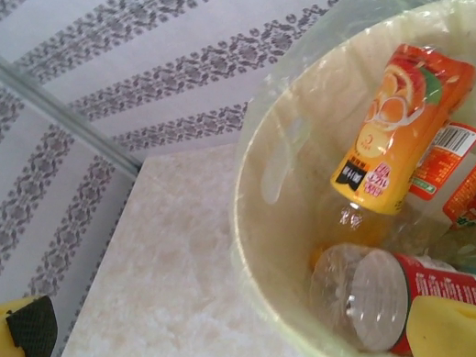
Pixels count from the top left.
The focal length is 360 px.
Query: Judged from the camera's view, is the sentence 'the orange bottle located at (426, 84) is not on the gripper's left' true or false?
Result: true
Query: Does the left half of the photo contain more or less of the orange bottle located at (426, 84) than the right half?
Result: less
